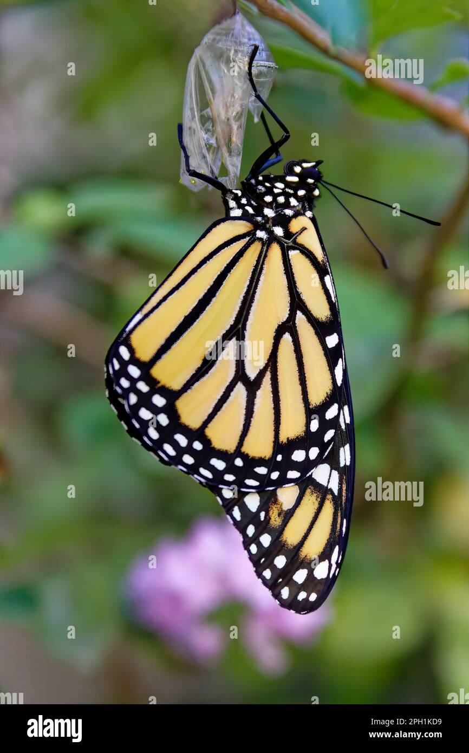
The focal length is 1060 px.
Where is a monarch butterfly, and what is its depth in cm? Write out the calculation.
Pixel: (254, 395)
Endpoints: (254, 46), (281, 602)
Span in pixels = √((281 - 254)² + (602 - 46)²) = 557 px
True span ≈ 7.7 cm
Distance = focal length × true span / span in pixels = 1060 × 7.7 / 557 = 14.7 cm
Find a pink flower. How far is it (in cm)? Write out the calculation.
Pixel: (208, 590)
Endpoints: (138, 561), (308, 644)
Span in pixels = √((308 - 138)² + (644 - 561)²) = 189 px
True span ≈ 3.8 cm
Distance = focal length × true span / span in pixels = 1060 × 3.8 / 189 = 21.3 cm
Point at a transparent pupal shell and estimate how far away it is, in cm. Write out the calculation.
Pixel: (223, 98)
Endpoints: (202, 187), (241, 14)
Span in pixels = √((241 - 202)² + (187 - 14)²) = 177 px
True span ≈ 2.2 cm
Distance = focal length × true span / span in pixels = 1060 × 2.2 / 177 = 13.2 cm
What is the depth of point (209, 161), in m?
0.13
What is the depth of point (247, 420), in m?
0.15
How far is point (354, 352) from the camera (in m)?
0.20
